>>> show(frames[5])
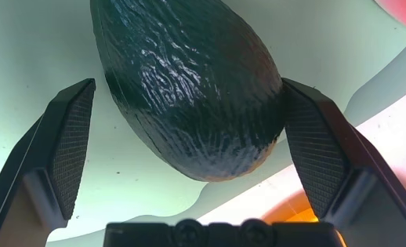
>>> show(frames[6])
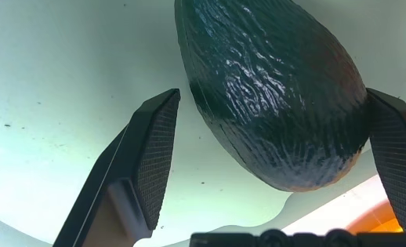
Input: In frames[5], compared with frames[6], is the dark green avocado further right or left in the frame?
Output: Left.
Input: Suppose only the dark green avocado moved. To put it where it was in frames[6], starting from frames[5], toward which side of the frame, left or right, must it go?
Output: Right.
